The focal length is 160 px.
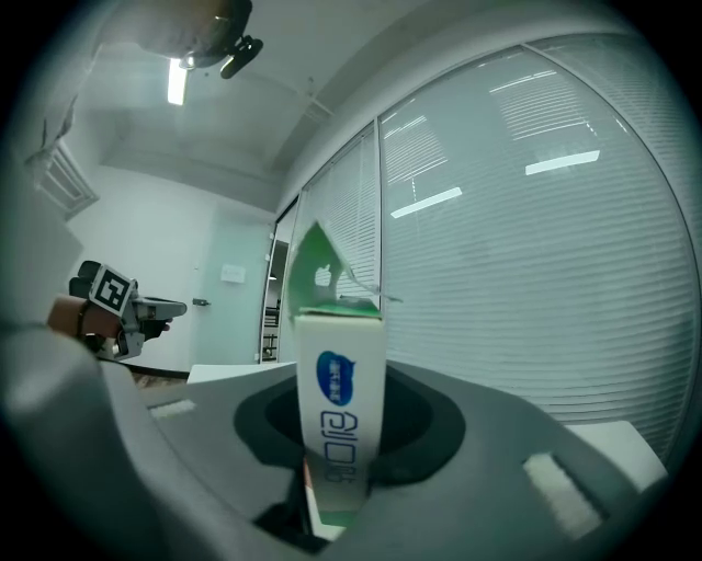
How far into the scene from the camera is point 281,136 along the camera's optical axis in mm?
1744

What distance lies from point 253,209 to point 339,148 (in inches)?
65.32

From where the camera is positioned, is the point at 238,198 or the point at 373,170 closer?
the point at 373,170

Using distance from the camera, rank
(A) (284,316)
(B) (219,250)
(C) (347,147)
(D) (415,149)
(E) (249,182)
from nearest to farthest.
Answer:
1. (D) (415,149)
2. (C) (347,147)
3. (A) (284,316)
4. (B) (219,250)
5. (E) (249,182)

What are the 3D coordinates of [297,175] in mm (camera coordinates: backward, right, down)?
(-1850, -689, -1283)

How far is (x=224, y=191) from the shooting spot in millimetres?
1844

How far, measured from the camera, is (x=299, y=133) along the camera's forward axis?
70.94 inches

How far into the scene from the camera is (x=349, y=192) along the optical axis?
96.6 centimetres

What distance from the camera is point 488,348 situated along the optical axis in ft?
1.116

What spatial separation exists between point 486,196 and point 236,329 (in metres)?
2.581

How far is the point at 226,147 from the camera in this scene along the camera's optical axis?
71.55 inches

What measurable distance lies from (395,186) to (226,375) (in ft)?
3.410

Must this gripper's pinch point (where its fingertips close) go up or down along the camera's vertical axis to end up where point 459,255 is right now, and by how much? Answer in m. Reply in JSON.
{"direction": "up", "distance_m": 0.117}

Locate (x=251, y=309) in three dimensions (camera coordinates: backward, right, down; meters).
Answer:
(-2.012, -1.355, 0.439)

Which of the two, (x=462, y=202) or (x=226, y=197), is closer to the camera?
(x=462, y=202)

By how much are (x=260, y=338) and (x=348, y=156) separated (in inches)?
92.27

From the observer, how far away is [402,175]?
655mm

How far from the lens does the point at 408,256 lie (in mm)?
580

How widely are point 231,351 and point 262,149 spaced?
3.007m

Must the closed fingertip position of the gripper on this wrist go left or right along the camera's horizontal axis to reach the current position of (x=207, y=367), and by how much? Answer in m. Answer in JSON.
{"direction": "left", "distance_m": 0.579}

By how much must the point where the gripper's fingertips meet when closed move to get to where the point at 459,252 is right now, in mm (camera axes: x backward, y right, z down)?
(-339, 328, -127)

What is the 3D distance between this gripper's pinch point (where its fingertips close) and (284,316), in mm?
1408

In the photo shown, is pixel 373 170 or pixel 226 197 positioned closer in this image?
pixel 373 170

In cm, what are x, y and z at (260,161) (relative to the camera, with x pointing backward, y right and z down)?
(-219.8, -151.3, -190.8)

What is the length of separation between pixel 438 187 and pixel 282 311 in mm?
1441

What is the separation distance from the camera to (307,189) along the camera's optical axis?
1563mm

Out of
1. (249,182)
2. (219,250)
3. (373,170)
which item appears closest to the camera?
(373,170)
